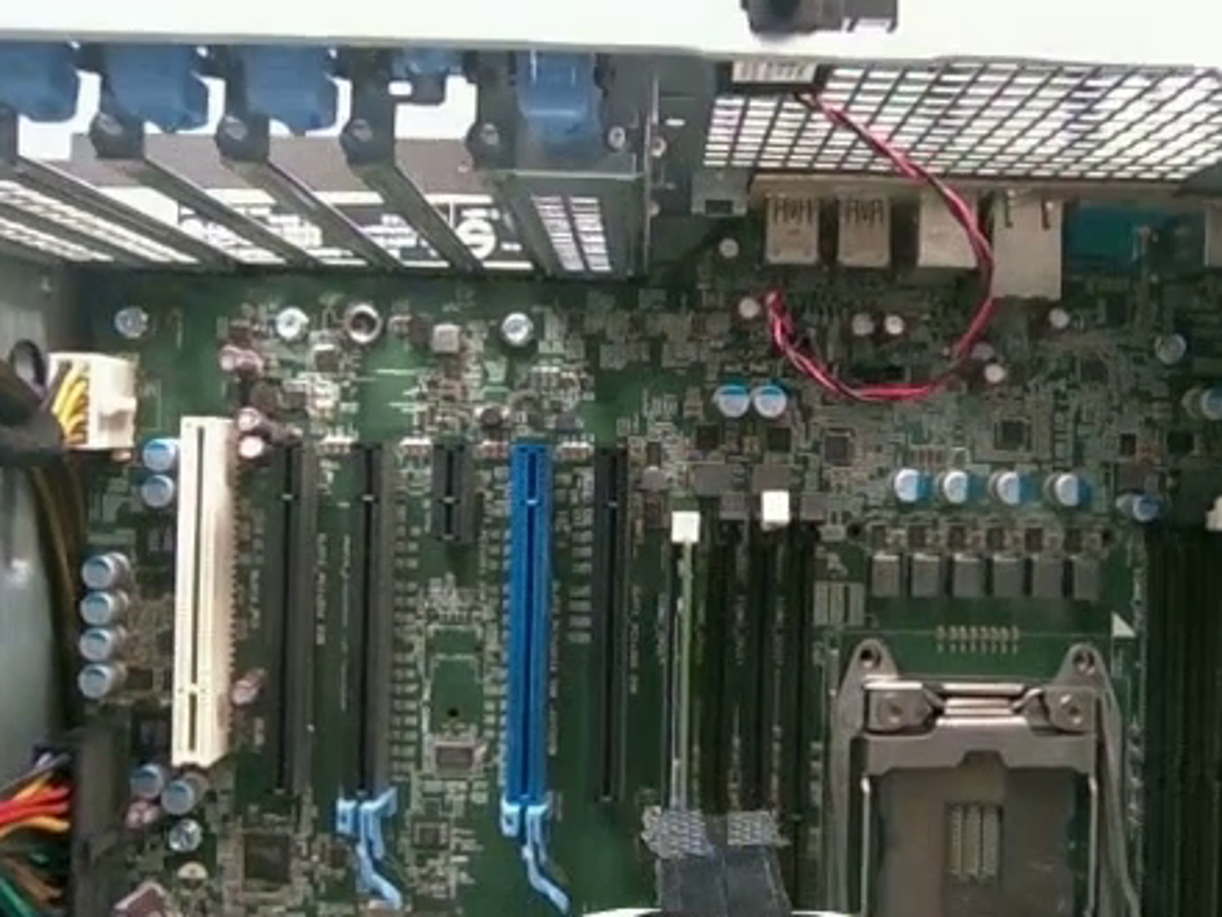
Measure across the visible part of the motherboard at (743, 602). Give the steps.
Real size ≈ 27.5 cm
Opposite edges: (84, 656), (1147, 570)
Size in pixels = √((1147 − 84)² + (656 − 570)²) = 1066 px
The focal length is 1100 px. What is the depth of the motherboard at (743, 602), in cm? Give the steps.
Depth = focal length × real size / size in pixels = 1100 × 27.5 / 1066 = 28.4 cm
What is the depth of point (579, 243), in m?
0.236
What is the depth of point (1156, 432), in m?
0.288
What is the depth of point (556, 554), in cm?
28.5
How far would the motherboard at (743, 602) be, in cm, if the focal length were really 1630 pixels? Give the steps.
Depth = focal length × real size / size in pixels = 1630 × 27.5 / 1066 = 42.0 cm
